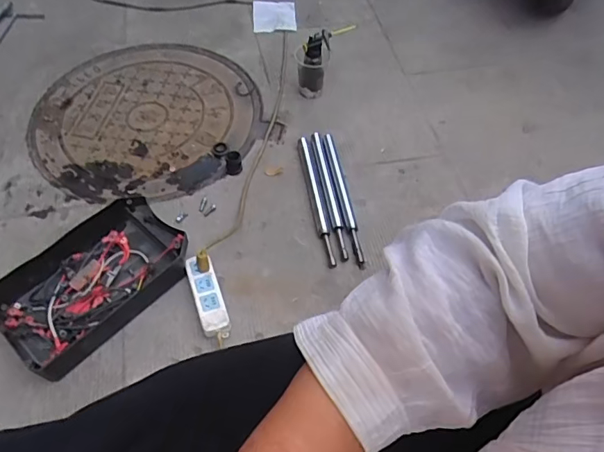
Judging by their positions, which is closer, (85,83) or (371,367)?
(371,367)

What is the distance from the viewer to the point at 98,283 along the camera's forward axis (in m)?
0.99

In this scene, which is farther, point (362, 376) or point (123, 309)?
point (123, 309)

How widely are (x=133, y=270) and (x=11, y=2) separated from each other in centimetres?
118.9

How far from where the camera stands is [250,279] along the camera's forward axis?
102.5cm

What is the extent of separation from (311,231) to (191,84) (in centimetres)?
60.8

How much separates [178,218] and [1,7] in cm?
109.7

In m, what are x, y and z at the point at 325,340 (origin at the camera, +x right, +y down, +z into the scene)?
(0.014, 0.068, 0.286)

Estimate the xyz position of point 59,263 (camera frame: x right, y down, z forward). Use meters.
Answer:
(-0.508, 0.078, 1.008)

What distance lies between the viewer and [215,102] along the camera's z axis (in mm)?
1344

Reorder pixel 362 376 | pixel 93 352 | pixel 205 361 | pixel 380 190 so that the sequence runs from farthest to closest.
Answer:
1. pixel 380 190
2. pixel 93 352
3. pixel 205 361
4. pixel 362 376

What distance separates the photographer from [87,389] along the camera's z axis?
0.89 meters

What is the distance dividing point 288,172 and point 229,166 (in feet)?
0.48

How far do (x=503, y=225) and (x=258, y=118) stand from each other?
42.56 inches

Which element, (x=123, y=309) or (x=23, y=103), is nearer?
(x=123, y=309)

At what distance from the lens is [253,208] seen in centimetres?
110.8

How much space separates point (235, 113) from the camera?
1307 mm

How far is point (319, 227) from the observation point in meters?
1.09

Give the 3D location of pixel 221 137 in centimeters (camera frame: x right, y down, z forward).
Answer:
(-21.4, -23.4, 127.3)

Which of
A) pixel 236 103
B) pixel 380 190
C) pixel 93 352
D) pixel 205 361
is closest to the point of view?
pixel 205 361

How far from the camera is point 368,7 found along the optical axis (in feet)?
5.73

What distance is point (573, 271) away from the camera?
10.04 inches

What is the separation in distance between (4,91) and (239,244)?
893 millimetres
